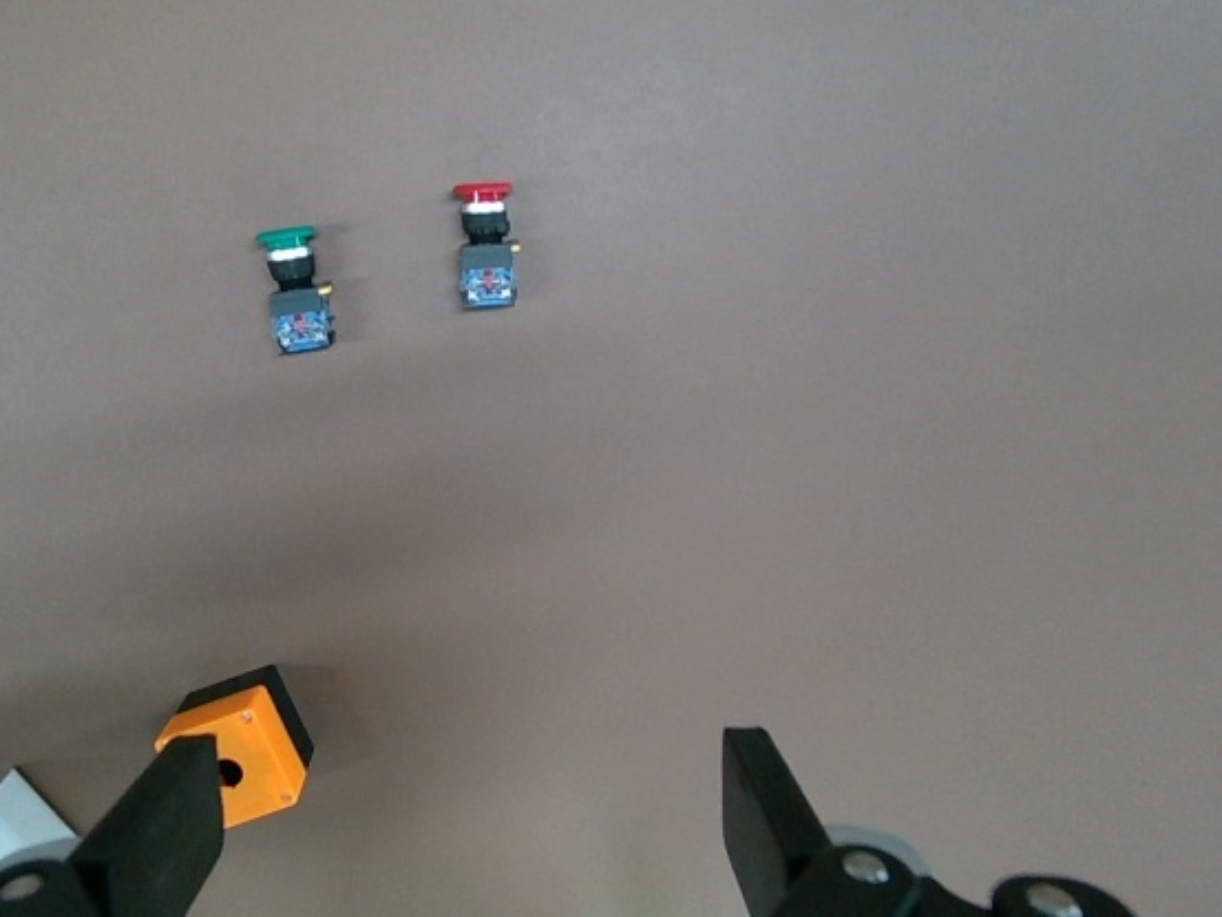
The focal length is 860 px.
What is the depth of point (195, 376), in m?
0.579
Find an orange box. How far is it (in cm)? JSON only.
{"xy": [235, 745], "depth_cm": 57.2}
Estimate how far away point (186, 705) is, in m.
0.623
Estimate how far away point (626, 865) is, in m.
0.680
